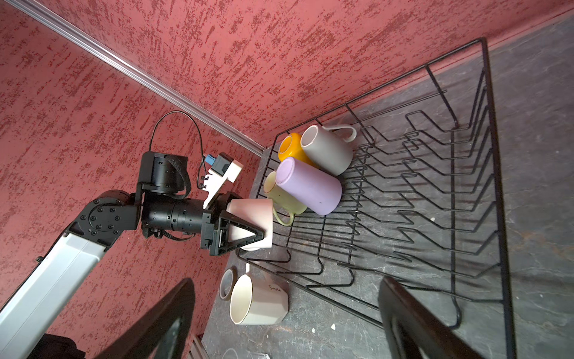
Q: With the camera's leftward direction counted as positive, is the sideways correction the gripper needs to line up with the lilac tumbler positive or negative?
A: Negative.
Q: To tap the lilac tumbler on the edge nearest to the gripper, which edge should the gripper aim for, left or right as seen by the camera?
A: Left.
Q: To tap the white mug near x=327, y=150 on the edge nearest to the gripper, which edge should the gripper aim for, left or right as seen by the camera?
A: Left.
